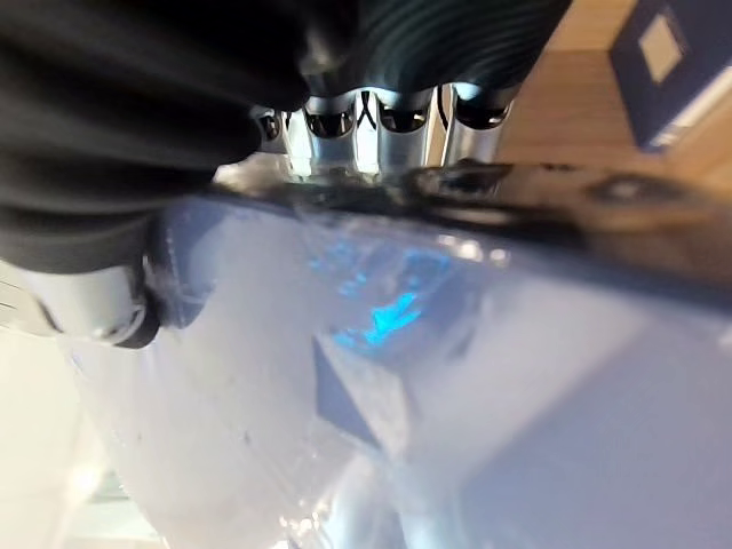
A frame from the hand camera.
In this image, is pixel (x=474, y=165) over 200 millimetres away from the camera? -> No.
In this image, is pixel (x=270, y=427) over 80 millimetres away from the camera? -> Yes.
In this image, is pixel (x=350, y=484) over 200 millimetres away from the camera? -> No.
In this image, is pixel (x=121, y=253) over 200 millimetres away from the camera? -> No.
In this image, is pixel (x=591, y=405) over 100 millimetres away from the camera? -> No.
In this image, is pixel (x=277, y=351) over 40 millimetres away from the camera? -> Yes.
